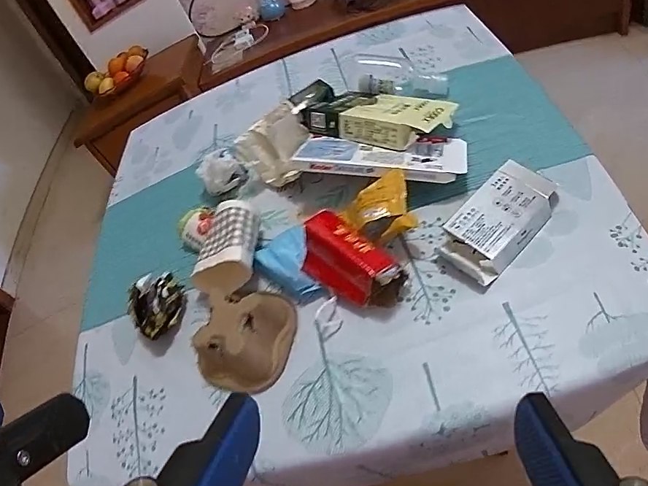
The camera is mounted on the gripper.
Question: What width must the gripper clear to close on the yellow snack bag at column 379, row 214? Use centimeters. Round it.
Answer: 6 cm

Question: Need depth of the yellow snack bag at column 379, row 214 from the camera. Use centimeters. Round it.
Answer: 40 cm

